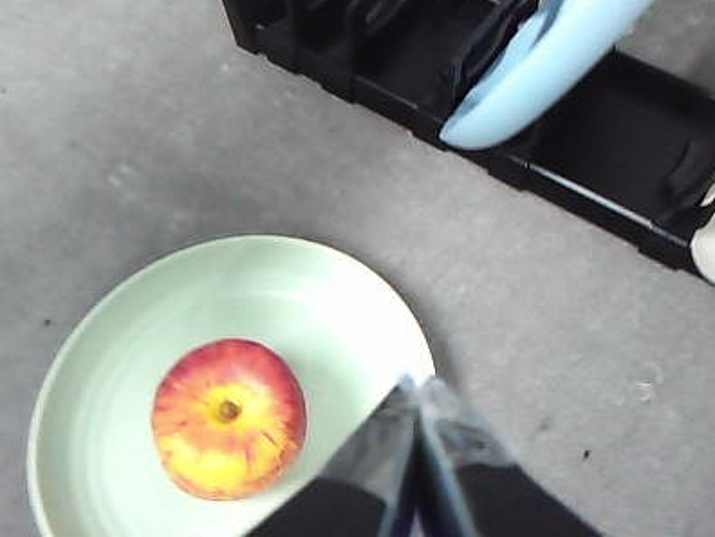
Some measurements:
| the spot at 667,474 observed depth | 39 centimetres |
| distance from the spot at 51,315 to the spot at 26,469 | 8 centimetres |
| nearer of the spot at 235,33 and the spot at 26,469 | the spot at 26,469 |
